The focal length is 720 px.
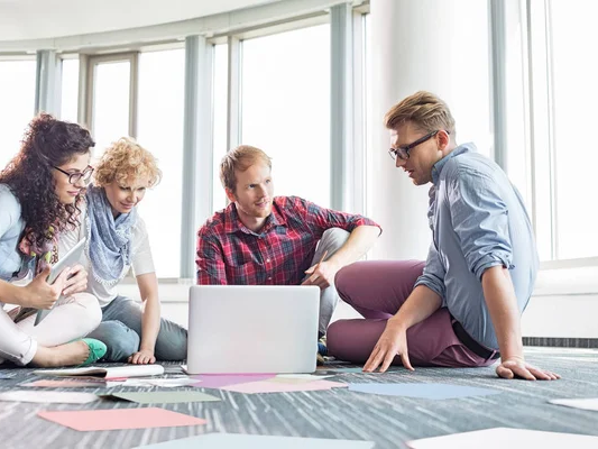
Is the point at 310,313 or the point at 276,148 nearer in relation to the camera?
the point at 310,313

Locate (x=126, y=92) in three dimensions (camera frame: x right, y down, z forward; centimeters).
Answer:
(-127, -97, 534)

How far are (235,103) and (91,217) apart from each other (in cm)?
291

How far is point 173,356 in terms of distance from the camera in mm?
2396

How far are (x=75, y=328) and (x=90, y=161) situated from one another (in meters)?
0.50

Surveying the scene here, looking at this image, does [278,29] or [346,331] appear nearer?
[346,331]

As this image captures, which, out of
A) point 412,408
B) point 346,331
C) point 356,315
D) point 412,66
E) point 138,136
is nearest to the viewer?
point 412,408

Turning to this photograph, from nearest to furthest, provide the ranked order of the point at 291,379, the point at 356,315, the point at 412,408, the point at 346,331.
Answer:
the point at 412,408
the point at 291,379
the point at 346,331
the point at 356,315

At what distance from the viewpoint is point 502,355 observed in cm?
156

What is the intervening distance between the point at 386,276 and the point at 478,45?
1913mm

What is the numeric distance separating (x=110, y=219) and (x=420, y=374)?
1120 millimetres

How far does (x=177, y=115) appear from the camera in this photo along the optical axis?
523 cm

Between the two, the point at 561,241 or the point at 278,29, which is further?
the point at 278,29

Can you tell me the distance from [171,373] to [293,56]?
3.50m

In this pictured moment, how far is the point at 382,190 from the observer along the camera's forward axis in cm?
355

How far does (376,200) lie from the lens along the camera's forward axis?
3579 mm

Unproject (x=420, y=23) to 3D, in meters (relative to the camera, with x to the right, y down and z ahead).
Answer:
(0.58, -0.96, 3.45)

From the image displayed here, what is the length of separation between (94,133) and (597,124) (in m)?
3.48

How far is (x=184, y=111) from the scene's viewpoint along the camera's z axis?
16.8ft

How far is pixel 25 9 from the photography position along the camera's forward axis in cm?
506

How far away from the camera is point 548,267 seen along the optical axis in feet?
11.6

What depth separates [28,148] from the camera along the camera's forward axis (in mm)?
2041

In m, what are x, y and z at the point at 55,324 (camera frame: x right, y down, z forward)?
(-0.68, 0.28, 2.03)
